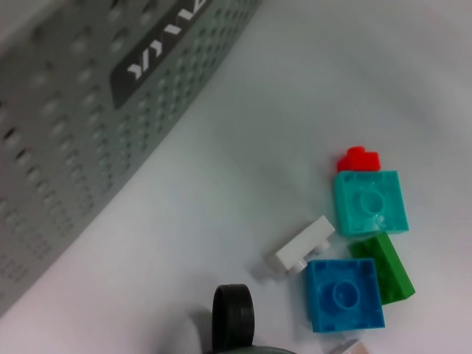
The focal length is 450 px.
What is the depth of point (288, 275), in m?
0.213
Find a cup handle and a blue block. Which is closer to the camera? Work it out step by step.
Cup handle: pixel (234, 318), depth ~ 16.1 cm
Blue block: pixel (344, 294), depth ~ 20.9 cm
Compare the depths: 16.1 < 20.9
Closer: cup handle
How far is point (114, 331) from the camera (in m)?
0.188
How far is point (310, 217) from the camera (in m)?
0.224
